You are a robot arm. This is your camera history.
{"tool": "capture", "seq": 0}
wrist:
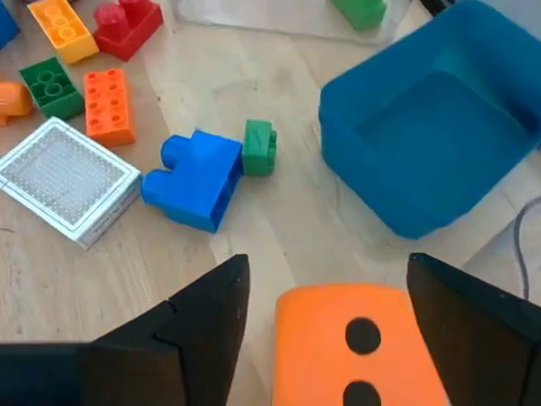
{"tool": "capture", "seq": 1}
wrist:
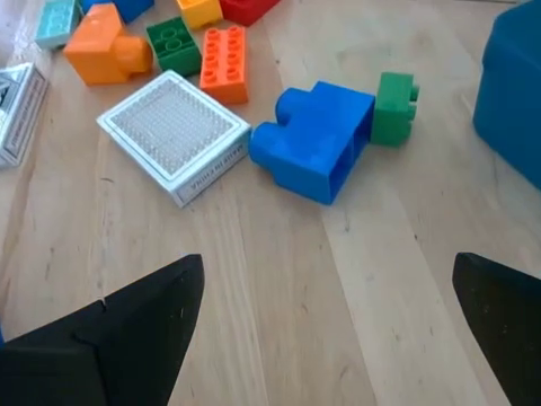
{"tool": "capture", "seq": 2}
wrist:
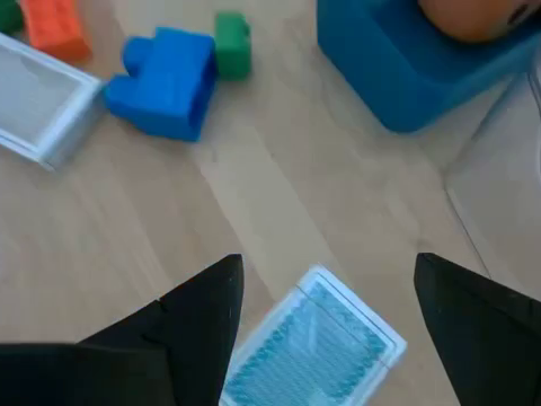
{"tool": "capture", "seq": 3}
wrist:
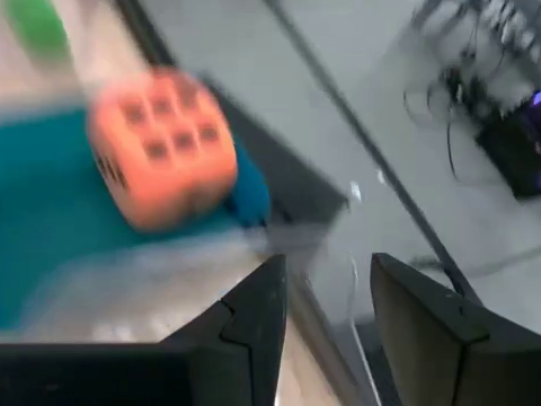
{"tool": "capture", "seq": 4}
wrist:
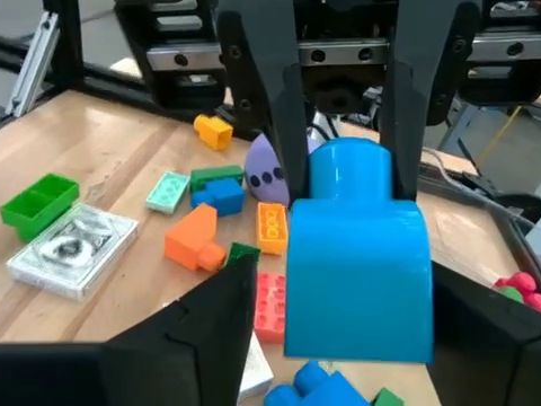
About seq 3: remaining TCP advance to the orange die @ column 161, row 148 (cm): 13
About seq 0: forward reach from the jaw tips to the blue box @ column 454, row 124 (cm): 24
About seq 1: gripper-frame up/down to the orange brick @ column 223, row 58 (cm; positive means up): 6
